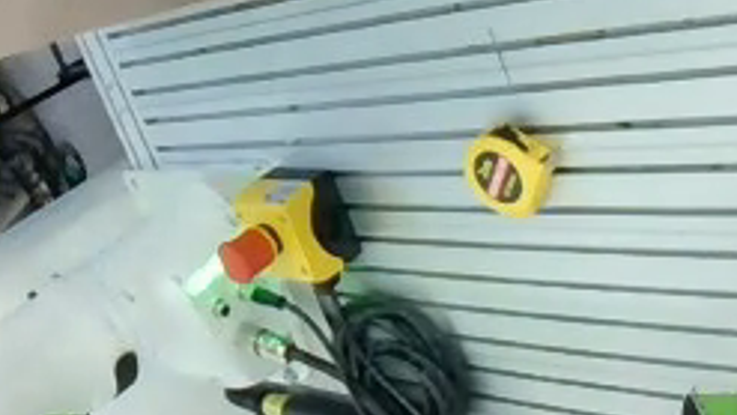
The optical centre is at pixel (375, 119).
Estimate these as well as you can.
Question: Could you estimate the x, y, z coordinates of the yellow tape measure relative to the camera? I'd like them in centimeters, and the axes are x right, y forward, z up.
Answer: (9.0, 70.5, -2.9)

